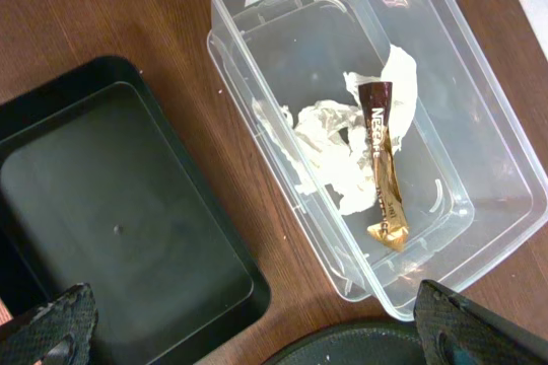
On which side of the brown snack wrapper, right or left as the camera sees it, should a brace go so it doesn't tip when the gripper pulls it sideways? Left.
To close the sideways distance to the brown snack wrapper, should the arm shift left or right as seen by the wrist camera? Right.
